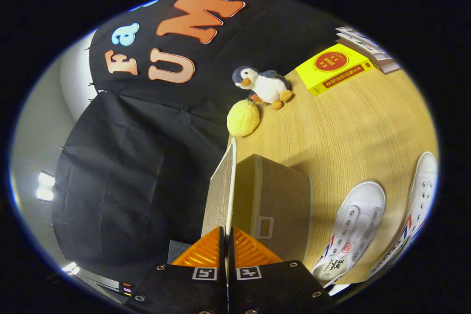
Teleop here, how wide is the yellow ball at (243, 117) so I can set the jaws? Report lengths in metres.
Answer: 0.135 m
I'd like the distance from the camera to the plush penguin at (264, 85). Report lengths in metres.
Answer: 0.419 m
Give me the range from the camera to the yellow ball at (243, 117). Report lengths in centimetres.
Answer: 53.5 cm
